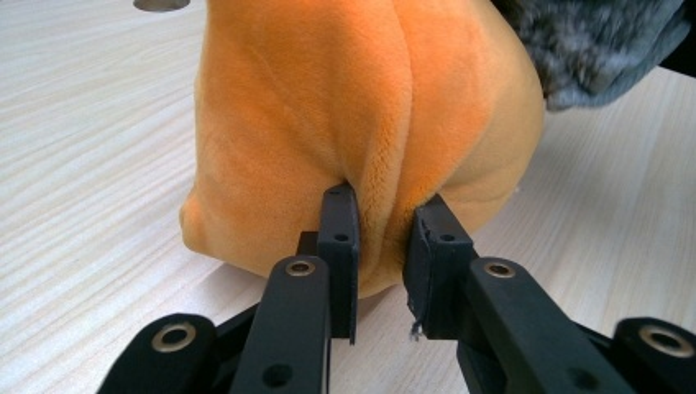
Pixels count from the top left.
<question>In the actual world, the spot at pixel (x=312, y=187) is how far from the spot at pixel (x=335, y=361) in m? Reply in plain English.</question>
<answer>The actual distance between the spot at pixel (x=312, y=187) and the spot at pixel (x=335, y=361) is close to 0.072 meters.</answer>
<question>Report the depth value at the spot at pixel (x=357, y=214). In m, please. Reply in plain English.</question>
<answer>The range from the camera to the spot at pixel (x=357, y=214) is 0.087 meters.</answer>
<question>Let me know the depth of the spot at pixel (x=599, y=63). In m, please. Reply in plain English.</question>
<answer>Relative to the camera, the spot at pixel (x=599, y=63) sits at a depth of 0.137 meters.</answer>
<question>Using depth, how far is the spot at pixel (x=342, y=270) from the spot at pixel (x=465, y=169) in m? Reply in plain English.</question>
<answer>The Euclidean distance from the spot at pixel (x=342, y=270) to the spot at pixel (x=465, y=169) measures 0.044 meters.</answer>
<question>From the camera, how far is the spot at pixel (x=489, y=278) in m? Reply in plain English.</question>
<answer>The distance between the lens and the spot at pixel (x=489, y=278) is 0.067 meters.</answer>
